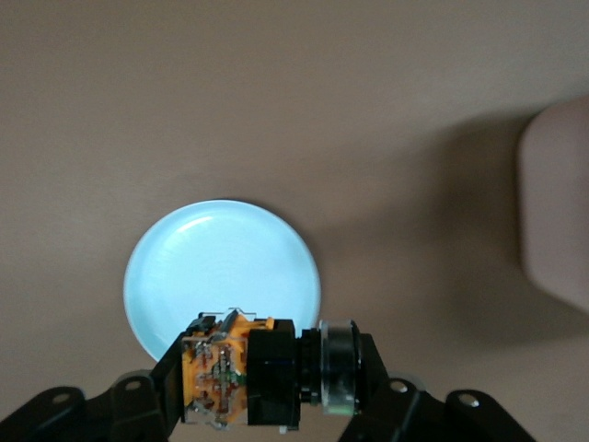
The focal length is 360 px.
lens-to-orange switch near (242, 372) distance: 0.132 m
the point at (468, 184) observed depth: 0.366 m
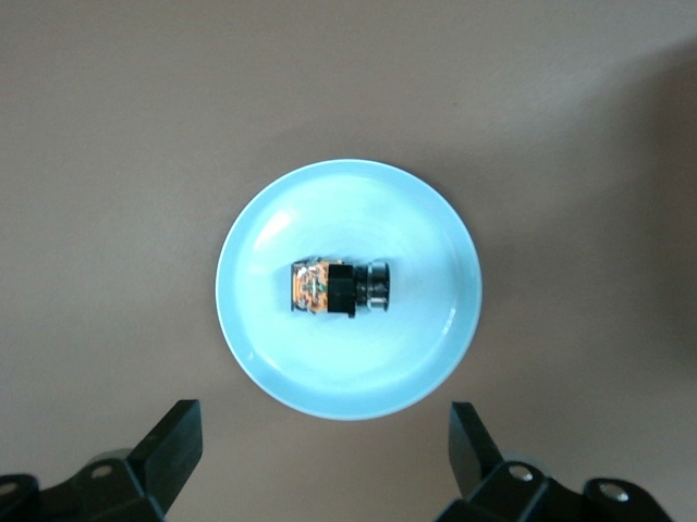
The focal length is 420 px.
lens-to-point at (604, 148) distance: 0.305 m
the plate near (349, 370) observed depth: 0.319 m
